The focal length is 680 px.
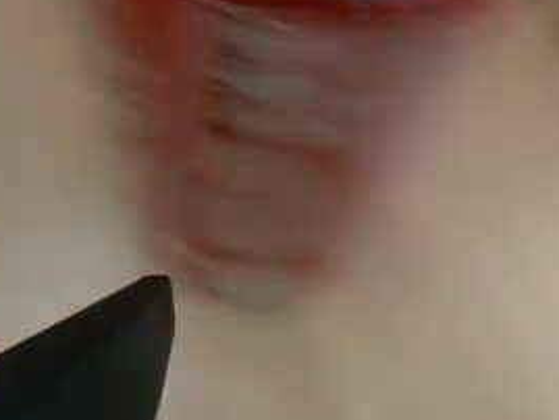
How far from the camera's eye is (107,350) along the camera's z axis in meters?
0.084

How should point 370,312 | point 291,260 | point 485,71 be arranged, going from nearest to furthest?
point 291,260 → point 370,312 → point 485,71

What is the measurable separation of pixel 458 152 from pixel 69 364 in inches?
5.56

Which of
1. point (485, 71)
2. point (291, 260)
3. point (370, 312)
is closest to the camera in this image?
point (291, 260)

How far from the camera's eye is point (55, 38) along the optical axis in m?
0.191

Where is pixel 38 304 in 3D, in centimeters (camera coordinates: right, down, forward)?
(-5.5, 2.2, 16.0)

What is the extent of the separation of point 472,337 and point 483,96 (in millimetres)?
76

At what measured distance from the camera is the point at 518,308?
0.565 feet

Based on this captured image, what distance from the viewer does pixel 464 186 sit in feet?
0.610

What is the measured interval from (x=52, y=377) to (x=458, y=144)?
0.478 ft

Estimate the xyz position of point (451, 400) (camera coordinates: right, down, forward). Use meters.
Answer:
(0.042, 0.046, 0.161)

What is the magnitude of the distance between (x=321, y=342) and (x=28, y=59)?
0.110 meters

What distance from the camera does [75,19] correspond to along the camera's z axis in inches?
7.64

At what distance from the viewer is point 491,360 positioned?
166 millimetres

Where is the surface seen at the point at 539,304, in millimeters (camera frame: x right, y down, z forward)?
(69, 25, 173)

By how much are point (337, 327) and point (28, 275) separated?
7.5 centimetres

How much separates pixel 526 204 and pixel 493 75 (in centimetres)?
4.5

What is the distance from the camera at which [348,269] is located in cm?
17.2

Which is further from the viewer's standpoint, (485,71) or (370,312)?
(485,71)

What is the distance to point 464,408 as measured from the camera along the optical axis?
160 millimetres

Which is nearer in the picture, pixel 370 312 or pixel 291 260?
pixel 291 260

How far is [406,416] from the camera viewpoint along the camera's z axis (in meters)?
0.158
